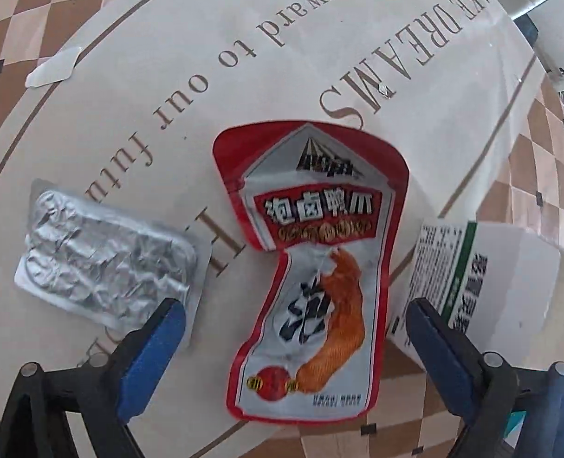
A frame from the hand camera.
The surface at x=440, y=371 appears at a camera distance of 78mm.
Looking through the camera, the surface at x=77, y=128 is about 131mm away.
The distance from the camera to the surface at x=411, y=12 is 161mm.
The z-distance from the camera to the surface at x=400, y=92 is 164mm.
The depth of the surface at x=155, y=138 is 141mm.
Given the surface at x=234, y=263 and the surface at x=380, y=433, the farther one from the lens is the surface at x=380, y=433.
